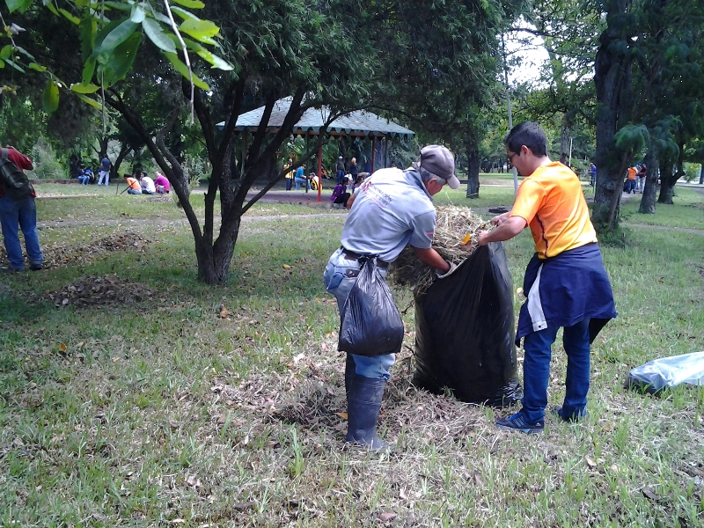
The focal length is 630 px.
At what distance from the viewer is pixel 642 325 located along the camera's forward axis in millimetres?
6137

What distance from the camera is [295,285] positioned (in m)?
8.06

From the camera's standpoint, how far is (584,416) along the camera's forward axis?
4.01 metres

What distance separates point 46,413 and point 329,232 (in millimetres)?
9689

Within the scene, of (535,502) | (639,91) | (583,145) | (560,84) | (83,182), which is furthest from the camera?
(583,145)

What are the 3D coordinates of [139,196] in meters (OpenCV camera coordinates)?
(-7.67, -2.43, 22.91)

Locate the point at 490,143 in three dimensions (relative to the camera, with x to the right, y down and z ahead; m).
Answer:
(6.36, -5.51, 29.11)

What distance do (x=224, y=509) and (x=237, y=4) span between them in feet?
14.8

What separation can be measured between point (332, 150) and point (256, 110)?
48.0 ft

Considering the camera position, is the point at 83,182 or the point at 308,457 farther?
the point at 83,182

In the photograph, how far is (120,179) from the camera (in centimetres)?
3700

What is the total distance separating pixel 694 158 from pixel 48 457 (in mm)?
19518

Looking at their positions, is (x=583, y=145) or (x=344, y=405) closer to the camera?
(x=344, y=405)

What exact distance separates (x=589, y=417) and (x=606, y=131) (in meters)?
9.79

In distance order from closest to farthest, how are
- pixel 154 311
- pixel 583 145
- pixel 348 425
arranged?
pixel 348 425 → pixel 154 311 → pixel 583 145

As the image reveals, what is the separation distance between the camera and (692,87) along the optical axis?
35.3 feet

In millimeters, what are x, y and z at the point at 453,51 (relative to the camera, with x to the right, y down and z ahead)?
(1171, -2449, 7312)

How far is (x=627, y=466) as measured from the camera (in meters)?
3.43

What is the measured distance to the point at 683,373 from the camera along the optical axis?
454 cm

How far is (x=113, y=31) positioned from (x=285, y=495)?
233cm

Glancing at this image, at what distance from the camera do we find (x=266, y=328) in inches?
235

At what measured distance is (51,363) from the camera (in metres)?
4.83

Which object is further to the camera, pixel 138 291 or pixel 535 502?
pixel 138 291
